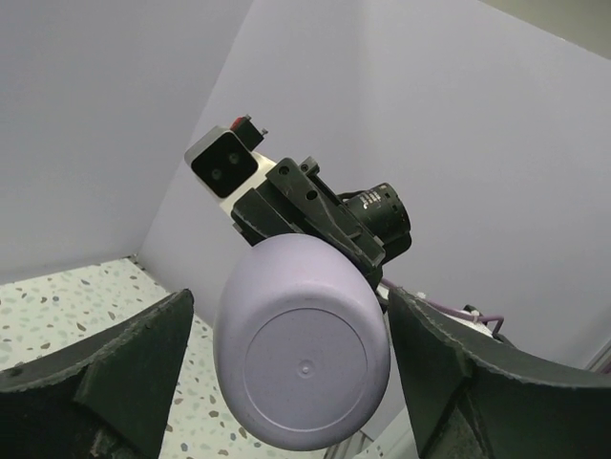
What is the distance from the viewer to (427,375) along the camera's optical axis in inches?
4.09

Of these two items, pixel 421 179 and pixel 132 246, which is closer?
pixel 421 179

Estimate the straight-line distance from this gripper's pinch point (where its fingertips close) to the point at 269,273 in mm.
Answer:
28

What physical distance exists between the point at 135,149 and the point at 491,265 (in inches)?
31.97

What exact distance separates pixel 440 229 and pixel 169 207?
71.2 cm

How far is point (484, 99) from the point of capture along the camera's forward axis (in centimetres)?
72.1

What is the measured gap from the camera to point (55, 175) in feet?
2.325

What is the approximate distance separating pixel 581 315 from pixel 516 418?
0.813 meters

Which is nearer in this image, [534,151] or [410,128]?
[534,151]

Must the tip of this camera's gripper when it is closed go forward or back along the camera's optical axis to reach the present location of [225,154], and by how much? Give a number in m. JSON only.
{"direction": "forward", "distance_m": 0.129}

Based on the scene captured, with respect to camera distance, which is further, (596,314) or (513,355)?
(596,314)

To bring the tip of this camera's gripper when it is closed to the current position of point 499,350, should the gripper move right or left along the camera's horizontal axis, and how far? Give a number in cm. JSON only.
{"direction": "right", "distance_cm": 5.1}

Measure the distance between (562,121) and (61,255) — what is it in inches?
42.19

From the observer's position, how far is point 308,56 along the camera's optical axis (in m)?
0.838

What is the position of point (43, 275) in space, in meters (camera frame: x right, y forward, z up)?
(-0.587, 0.805, -0.095)

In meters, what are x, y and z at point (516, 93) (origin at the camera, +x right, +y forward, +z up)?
(0.388, 0.700, 0.264)

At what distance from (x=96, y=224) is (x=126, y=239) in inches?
5.11

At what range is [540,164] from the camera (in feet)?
2.293

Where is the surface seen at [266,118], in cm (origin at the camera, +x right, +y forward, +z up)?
(-10.8, 89.3, 27.4)

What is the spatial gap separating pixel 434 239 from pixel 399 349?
2.264ft

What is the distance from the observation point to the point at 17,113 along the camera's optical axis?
0.587 metres

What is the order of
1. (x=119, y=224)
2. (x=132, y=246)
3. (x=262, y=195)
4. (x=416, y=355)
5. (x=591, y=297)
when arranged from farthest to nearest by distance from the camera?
(x=132, y=246), (x=119, y=224), (x=591, y=297), (x=262, y=195), (x=416, y=355)

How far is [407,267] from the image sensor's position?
811mm

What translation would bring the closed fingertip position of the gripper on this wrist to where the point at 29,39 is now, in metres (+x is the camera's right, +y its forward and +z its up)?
(-0.410, 0.398, 0.310)

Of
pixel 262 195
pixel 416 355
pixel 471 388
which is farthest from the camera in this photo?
pixel 262 195

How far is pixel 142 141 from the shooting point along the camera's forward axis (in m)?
0.845

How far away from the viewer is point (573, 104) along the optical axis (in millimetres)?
670
